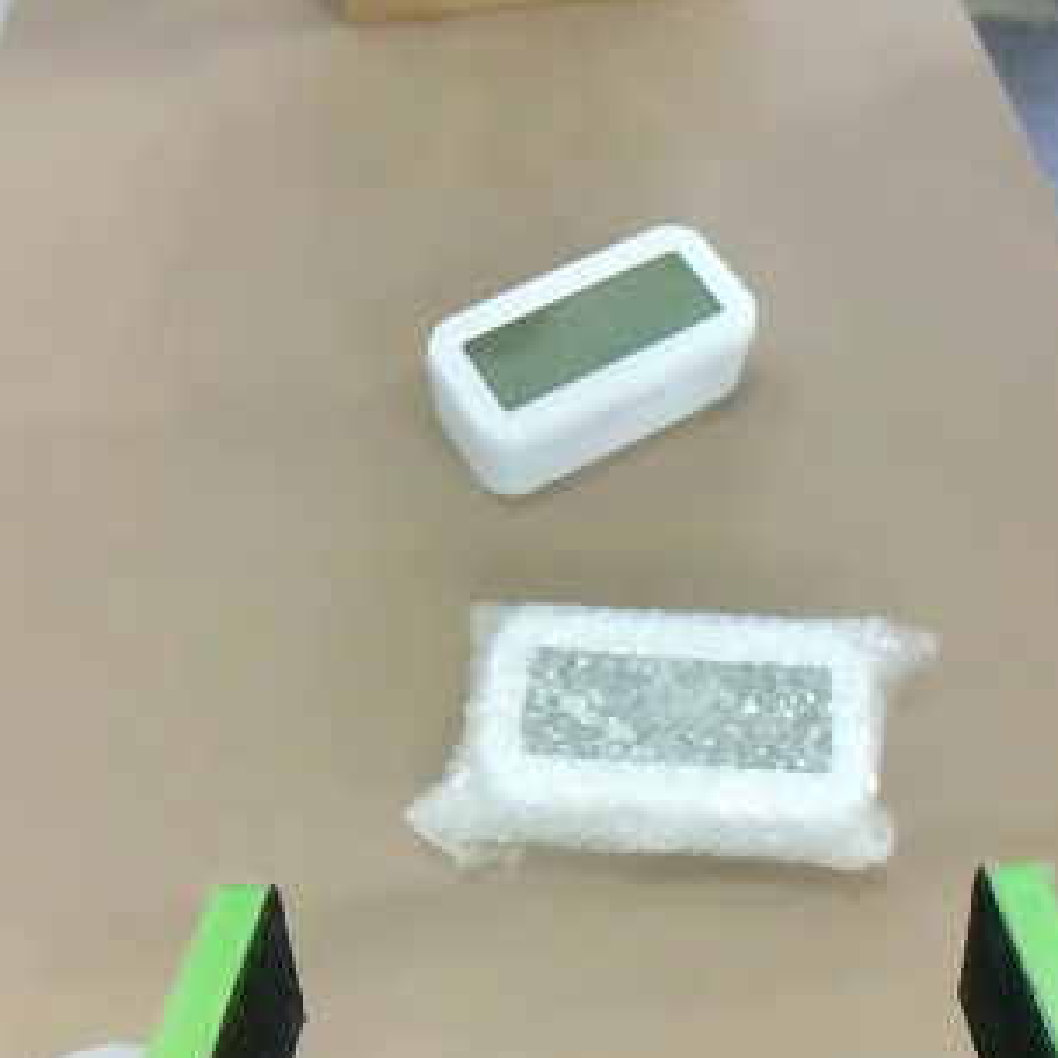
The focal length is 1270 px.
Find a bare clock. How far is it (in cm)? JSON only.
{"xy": [586, 353], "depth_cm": 52.3}
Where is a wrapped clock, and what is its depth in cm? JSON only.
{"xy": [673, 732], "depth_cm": 43.6}
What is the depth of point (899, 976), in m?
0.448
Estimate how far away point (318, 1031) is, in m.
0.430
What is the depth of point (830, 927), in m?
0.457
